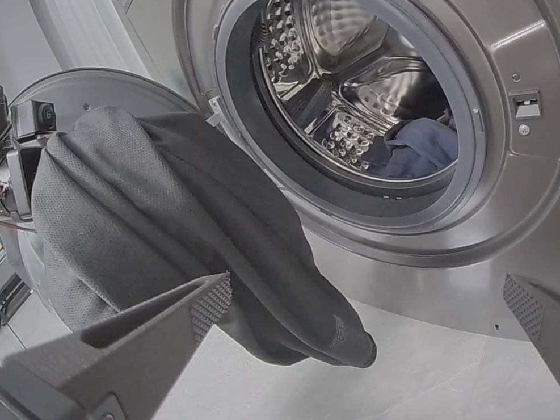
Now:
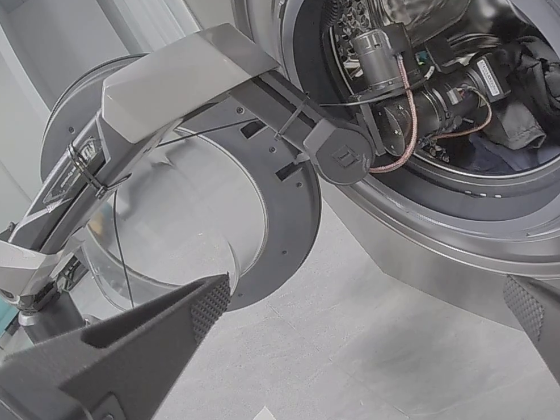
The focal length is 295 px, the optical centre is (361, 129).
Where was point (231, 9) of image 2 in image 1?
[172, 30]
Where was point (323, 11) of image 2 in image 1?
[253, 35]
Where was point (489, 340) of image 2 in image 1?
[424, 340]
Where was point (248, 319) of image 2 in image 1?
hidden
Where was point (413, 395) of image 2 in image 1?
[356, 400]
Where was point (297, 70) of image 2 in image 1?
[229, 87]
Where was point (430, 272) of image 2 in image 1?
[365, 281]
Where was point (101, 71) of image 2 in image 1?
[48, 82]
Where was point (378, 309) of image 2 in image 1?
hidden
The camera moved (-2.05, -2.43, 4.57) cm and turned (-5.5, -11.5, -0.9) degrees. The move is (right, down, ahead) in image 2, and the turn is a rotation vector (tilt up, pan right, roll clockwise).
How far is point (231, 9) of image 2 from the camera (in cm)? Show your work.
Same point in image 1: (172, 30)
Lens distortion: too large to triangulate
Depth ≈ 32.2 cm
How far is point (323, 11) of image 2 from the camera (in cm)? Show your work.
Same point in image 1: (253, 35)
Lens distortion: too large to triangulate
Depth ≈ 29.7 cm
